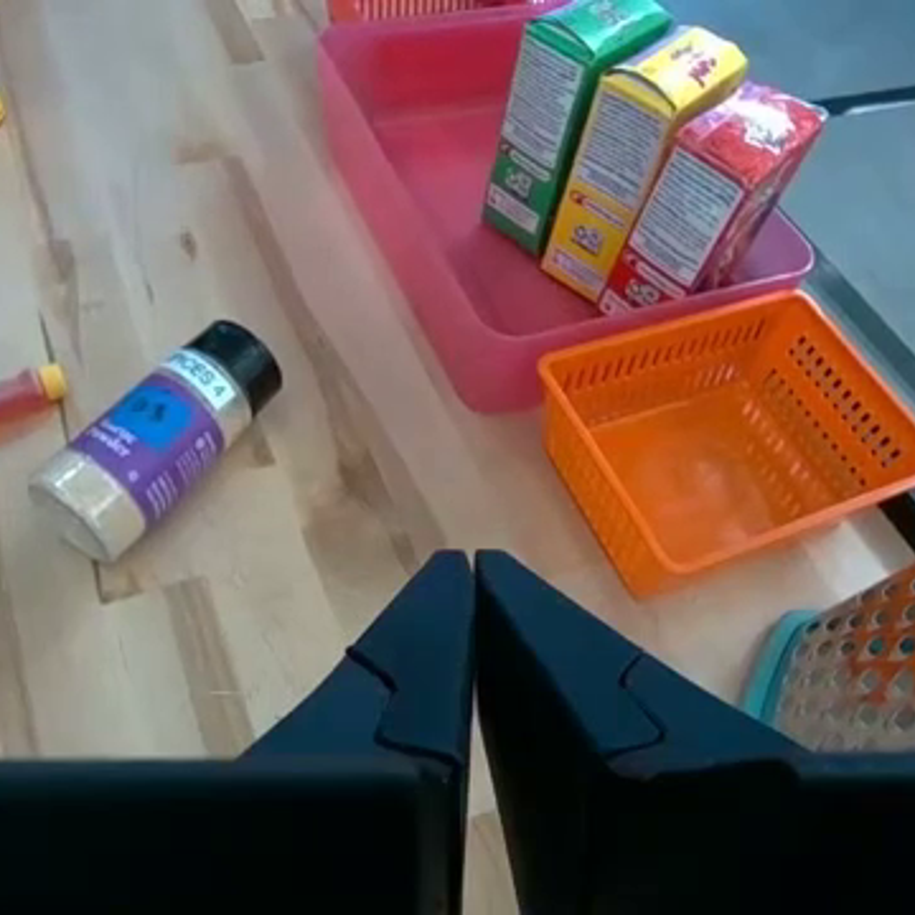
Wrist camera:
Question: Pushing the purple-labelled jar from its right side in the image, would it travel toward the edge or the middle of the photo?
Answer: the edge

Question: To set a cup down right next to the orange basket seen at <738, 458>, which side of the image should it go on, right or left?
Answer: right

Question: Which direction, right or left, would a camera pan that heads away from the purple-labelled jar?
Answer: right

